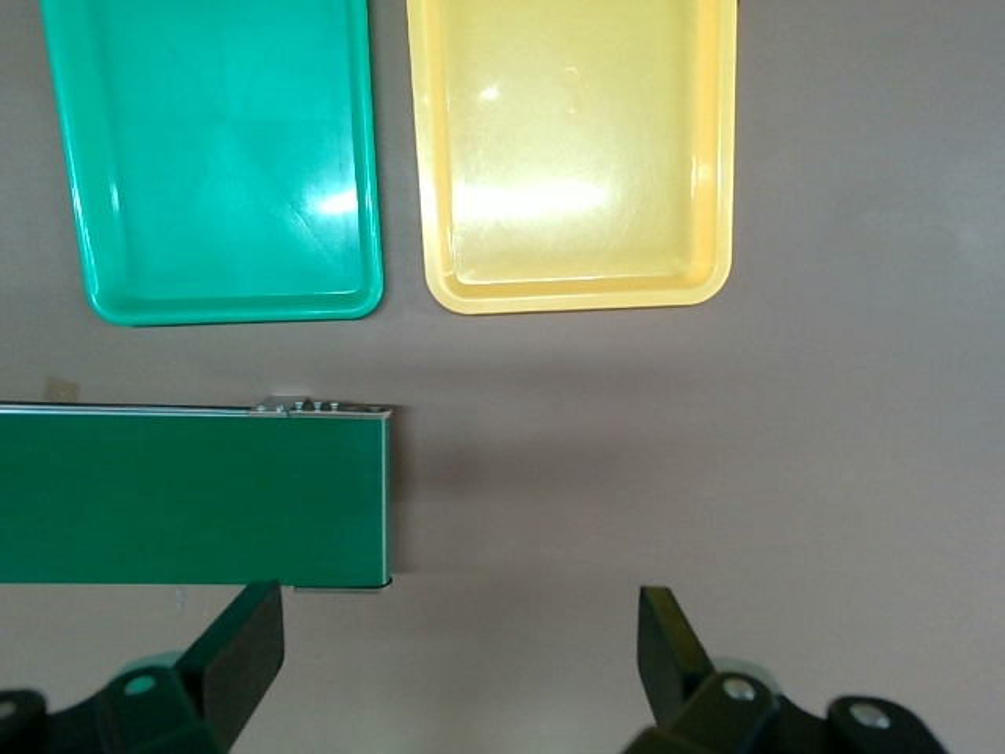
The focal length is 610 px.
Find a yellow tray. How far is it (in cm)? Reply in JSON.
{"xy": [573, 118], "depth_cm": 52.3}
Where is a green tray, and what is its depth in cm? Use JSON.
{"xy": [217, 117], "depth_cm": 51.2}
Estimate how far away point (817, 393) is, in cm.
57.3
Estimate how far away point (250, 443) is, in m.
0.494
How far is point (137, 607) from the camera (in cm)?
58.8
